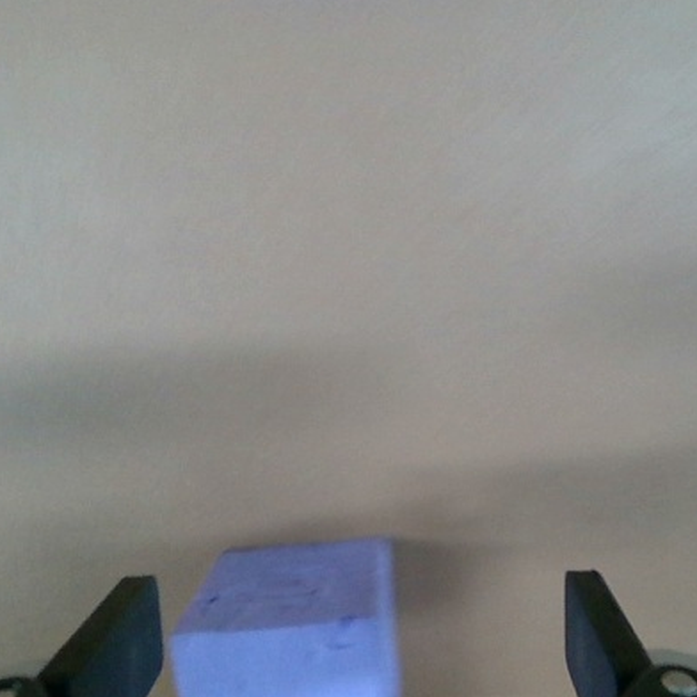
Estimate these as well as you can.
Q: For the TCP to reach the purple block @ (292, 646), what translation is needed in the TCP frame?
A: 0.022 metres left, 0.031 metres down and 0.024 metres forward
